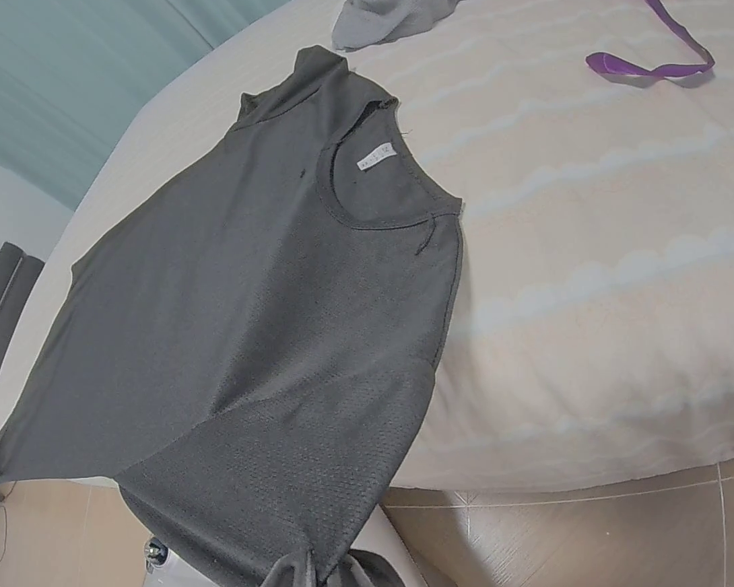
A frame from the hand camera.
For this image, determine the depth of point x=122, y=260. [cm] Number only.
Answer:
43.0
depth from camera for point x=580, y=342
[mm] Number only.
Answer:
158
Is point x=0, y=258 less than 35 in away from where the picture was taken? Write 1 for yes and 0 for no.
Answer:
0
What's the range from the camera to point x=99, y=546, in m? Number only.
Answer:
0.703
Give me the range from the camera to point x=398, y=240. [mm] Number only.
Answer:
228
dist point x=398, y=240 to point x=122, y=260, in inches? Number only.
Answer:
16.4
